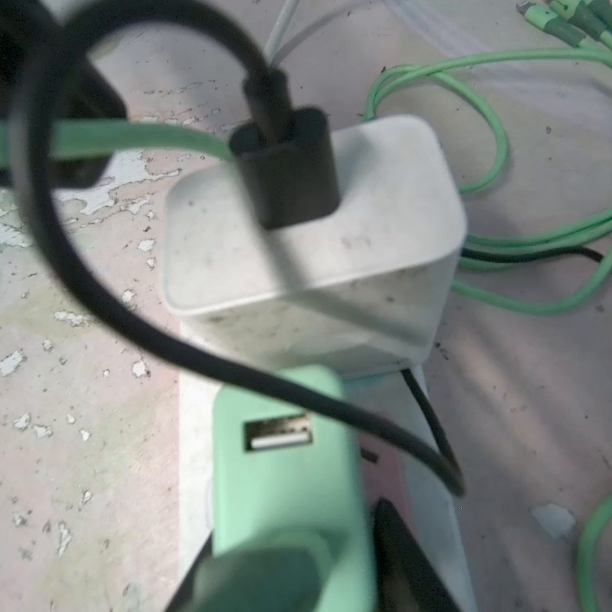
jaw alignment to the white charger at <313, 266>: 0.003 metres to the right; 0.064 metres up
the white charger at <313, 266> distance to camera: 0.067 metres
